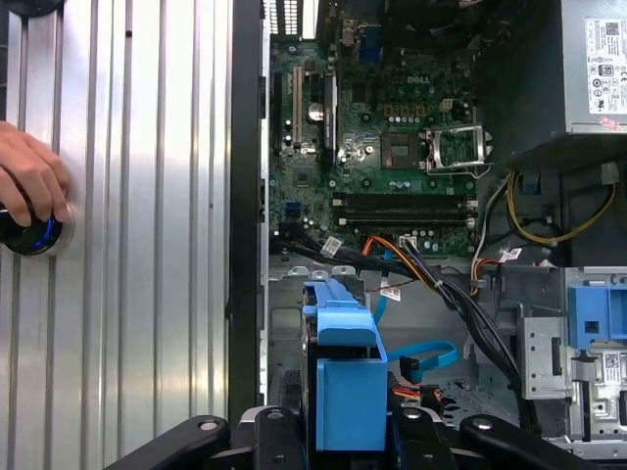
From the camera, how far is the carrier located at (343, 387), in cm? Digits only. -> 10.7
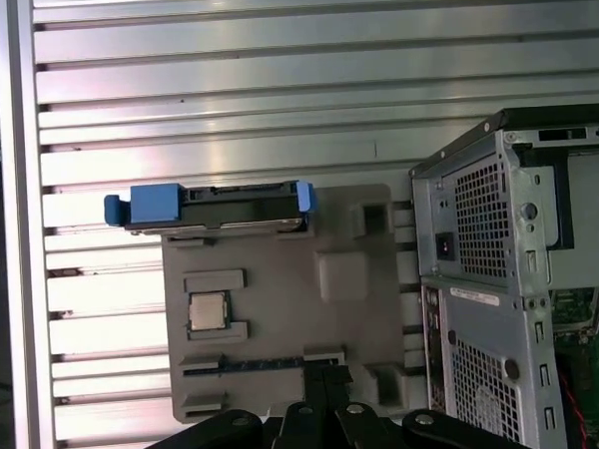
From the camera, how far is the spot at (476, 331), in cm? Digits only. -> 26.2
